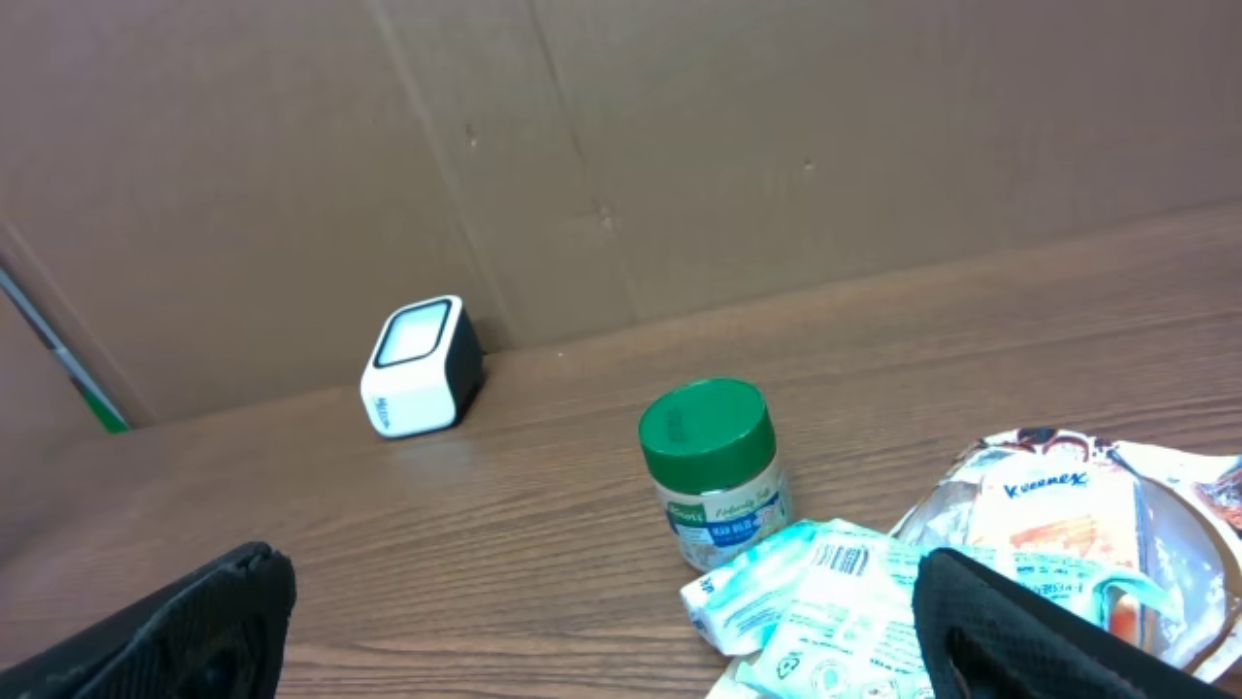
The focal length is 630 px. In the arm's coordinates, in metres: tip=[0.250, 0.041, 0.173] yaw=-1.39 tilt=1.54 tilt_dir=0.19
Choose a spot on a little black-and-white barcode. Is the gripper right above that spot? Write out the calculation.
Little black-and-white barcode: at (839, 558)
Where the gripper would land: below the image
Offset right in the image: about 0.049 m
Offset up in the image: about 0.113 m
Image right, in the arm's axes = (cos(yaw), sin(yaw)) = (cos(-1.39), sin(-1.39)) = (0.180, -0.984)
Image up, in the arm's axes = (-sin(yaw), cos(yaw)) = (0.984, 0.180)
Move = offset right * image right + offset up * image up = 0.049 * (0.180, -0.984) + 0.113 * (0.984, 0.180) = (0.120, -0.028) m
New position = tip + move = (0.250, 0.041) + (0.120, -0.028) = (0.370, 0.013) m
Distance to move = sqrt(0.120^2 + (-0.028)^2) = 0.123 m
Lined up (within 0.02 m)? 0.123 >= 0.02, so no
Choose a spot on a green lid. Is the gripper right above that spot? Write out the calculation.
Green lid: at (715, 465)
Where the gripper would land: below the image
Offset right in the image: about 0.011 m
Offset up in the image: about 0.163 m
Image right, in the arm's axes = (cos(yaw), sin(yaw)) = (cos(-1.39), sin(-1.39)) = (0.180, -0.984)
Image up, in the arm's axes = (-sin(yaw), cos(yaw)) = (0.984, 0.180)
Move = offset right * image right + offset up * image up = 0.011 * (0.180, -0.984) + 0.163 * (0.984, 0.180) = (0.162, 0.019) m
New position = tip + move = (0.250, 0.041) + (0.162, 0.019) = (0.412, 0.060) m
Distance to move = sqrt(0.162^2 + 0.019^2) = 0.163 m
Lined up (within 0.02 m)? 0.163 >= 0.02, so no
